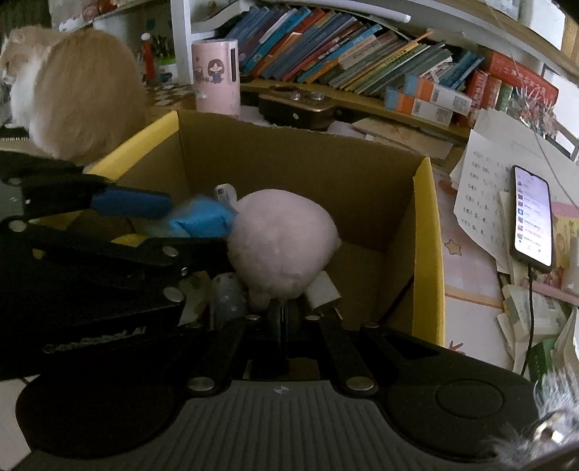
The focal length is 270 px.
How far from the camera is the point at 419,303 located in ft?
0.386

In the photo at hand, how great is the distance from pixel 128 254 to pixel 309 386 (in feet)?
0.235

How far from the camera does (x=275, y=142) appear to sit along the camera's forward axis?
0.223 metres

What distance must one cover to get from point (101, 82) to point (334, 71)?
480 millimetres

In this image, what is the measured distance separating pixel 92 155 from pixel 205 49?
0.888 ft

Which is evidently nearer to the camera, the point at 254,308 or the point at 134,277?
the point at 134,277

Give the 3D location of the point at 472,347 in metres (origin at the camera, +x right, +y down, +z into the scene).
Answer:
(0.185, 0.102, 0.196)

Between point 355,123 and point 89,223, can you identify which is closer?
point 89,223

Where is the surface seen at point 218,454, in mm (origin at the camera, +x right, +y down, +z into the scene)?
(-10, 37, 35)

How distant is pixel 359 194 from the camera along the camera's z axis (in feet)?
0.753

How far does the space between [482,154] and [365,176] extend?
27.1cm

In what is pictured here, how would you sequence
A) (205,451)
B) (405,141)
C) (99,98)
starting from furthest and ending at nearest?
(405,141), (99,98), (205,451)

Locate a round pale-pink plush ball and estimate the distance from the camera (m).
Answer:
(282,243), 0.165 m

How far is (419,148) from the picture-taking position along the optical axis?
42.7cm

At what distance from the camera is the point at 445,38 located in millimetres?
375

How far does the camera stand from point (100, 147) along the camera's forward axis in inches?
15.33

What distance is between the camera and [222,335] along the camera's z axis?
0.265ft

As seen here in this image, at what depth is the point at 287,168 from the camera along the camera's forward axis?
23.8 cm
